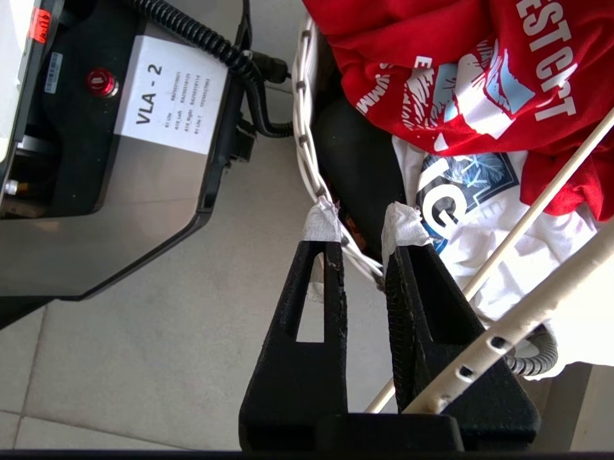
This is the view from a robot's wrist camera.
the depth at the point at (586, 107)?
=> 27.8 cm
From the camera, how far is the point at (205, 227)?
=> 69.0 cm
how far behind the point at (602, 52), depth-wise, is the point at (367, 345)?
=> 43.3 cm
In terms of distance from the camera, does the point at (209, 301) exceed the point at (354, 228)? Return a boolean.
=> true
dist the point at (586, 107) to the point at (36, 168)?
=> 51.0 cm
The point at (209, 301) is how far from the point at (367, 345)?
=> 27.1 cm
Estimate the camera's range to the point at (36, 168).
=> 45.1 cm
